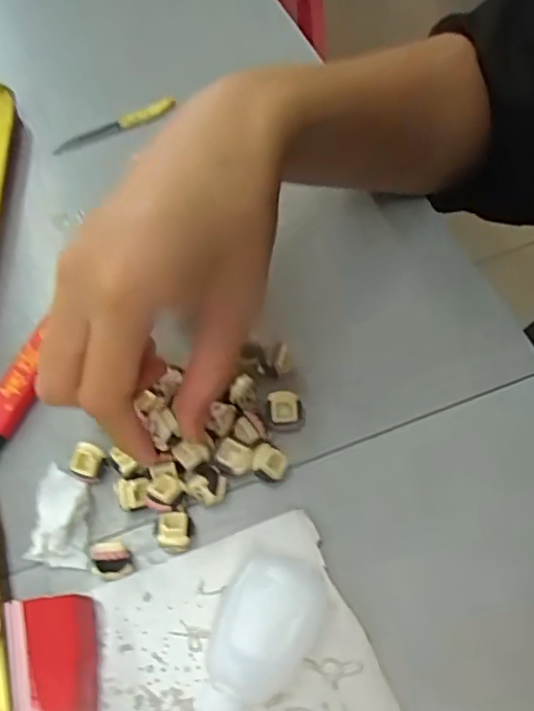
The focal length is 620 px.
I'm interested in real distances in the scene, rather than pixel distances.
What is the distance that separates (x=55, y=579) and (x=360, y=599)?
0.128 metres

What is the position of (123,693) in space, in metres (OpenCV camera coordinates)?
(-0.056, 0.131, 0.223)

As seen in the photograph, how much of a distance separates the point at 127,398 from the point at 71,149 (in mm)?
222

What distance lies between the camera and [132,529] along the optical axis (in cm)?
26.1

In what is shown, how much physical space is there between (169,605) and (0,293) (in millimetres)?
193

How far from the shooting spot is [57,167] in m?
0.376

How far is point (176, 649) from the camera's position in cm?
23.2

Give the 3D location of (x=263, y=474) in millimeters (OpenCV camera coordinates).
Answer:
(-3, 53, 265)

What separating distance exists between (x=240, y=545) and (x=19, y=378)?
0.132m

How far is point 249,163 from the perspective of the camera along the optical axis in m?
0.223

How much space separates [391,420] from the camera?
0.289m

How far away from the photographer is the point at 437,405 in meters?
0.292

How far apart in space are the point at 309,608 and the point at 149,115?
1.018ft

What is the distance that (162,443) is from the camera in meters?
0.250

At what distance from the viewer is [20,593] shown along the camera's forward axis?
0.248 m

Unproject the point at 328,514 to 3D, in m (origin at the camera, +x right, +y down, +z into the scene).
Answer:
(0.025, 0.070, 0.264)

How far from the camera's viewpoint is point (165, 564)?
250 millimetres
